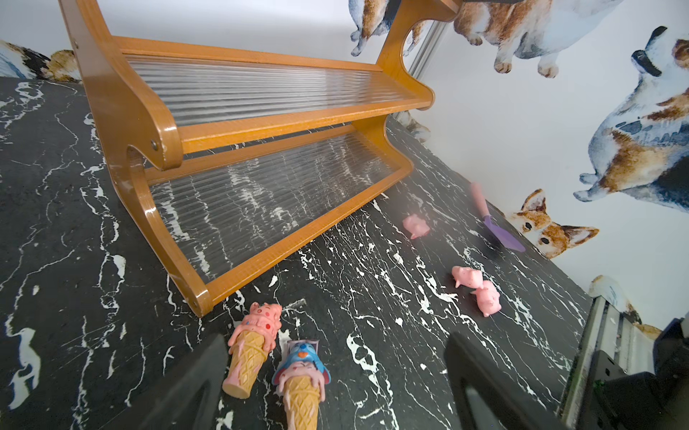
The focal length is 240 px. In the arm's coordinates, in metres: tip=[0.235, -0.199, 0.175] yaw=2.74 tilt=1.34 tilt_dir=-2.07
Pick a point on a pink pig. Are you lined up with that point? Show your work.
Pink pig: pixel (467, 276)
Where the gripper would land if lowered vertically: (261, 426)
Gap right in the picture ≈ 0.276 m
Gap up in the picture ≈ 0.184 m
Picture right, in the arm's axes = (cos(yaw), sin(yaw)) = (cos(2.74), sin(2.74)) = (-0.920, 0.391)
Picture up, in the arm's axes = (-sin(yaw), cos(yaw)) = (-0.391, -0.920)
Move = gap right × picture right + gap up × picture up = 0.276 × (-0.920, 0.391) + 0.184 × (-0.391, -0.920) = (-0.326, -0.061) m
New position = tip + move = (0.235, -0.199) + (-0.326, -0.061) = (-0.091, -0.260) m
Distance to move = √((-0.326)² + (-0.061)²) = 0.332 m
Lined up (within 0.02 m)? 0.332 ≥ 0.02, so no
